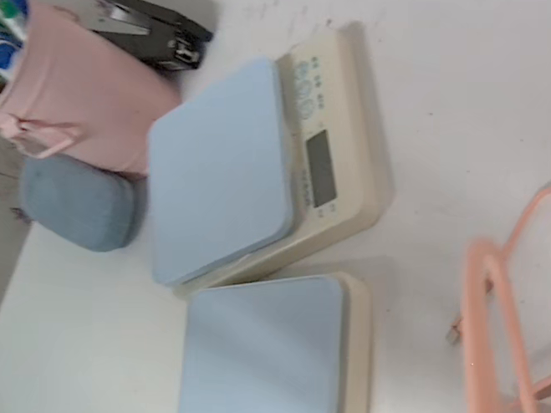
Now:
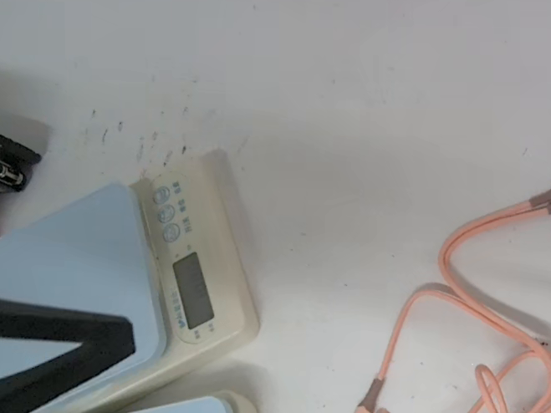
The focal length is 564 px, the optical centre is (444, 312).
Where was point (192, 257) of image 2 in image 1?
[323, 134]
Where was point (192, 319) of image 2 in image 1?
[318, 198]
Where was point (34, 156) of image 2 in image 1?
[207, 34]
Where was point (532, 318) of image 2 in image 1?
out of view
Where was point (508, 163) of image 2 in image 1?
out of view
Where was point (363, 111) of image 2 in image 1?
out of view
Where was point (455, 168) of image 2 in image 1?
out of view
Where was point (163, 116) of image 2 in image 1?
out of view
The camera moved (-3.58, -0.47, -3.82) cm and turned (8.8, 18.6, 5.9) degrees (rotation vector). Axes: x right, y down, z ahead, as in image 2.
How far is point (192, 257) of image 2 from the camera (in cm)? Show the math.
Same point in image 1: (323, 134)
Lens distortion: small, but non-square pixels can throw off triangulation
Depth by eye ≈ 36.7 cm
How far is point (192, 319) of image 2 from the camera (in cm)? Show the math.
Same point in image 1: (318, 198)
Lens distortion: small, but non-square pixels can throw off triangulation
Depth by eye ≈ 35.5 cm
